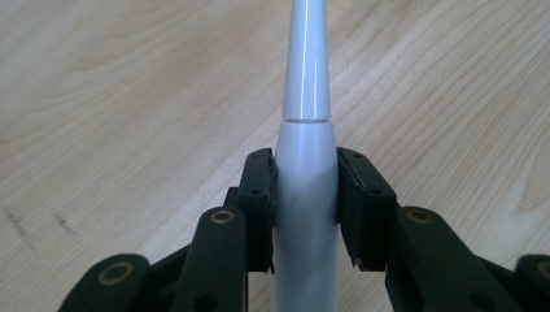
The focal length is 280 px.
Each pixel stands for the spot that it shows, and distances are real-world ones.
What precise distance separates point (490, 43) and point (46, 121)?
0.263m

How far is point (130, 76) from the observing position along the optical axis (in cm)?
16.7

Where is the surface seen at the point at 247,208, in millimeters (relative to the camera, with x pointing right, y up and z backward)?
(-8, -14, -76)

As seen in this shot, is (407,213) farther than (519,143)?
No

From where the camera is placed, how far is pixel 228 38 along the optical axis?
0.167m

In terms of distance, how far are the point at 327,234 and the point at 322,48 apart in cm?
6.0

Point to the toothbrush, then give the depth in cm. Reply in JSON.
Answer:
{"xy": [305, 195], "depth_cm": 8.9}

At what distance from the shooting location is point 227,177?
157mm

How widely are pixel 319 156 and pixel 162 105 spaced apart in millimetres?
113

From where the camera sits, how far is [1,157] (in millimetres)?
163

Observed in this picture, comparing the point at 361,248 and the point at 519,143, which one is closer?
the point at 361,248

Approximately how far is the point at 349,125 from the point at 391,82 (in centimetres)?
3.5

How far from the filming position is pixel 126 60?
168 millimetres

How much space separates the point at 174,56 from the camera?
0.167m

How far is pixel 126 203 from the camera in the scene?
0.157 metres

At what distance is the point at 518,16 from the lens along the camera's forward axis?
0.161 meters

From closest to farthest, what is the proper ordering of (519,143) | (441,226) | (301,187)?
(441,226), (301,187), (519,143)

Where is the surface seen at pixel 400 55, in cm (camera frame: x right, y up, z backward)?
(7.2, 5.8, -16.1)
